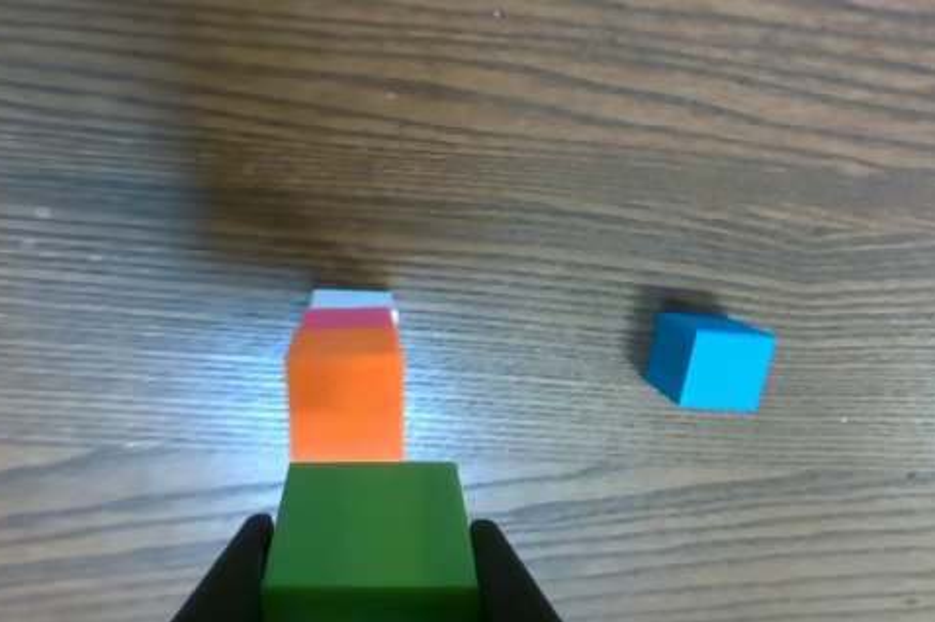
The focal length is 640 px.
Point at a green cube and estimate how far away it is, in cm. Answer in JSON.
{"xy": [368, 585], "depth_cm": 7.2}
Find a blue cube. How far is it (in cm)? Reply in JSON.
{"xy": [711, 353], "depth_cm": 19.8}
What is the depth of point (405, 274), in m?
0.211
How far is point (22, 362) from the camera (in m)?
0.211
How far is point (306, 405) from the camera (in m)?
0.143
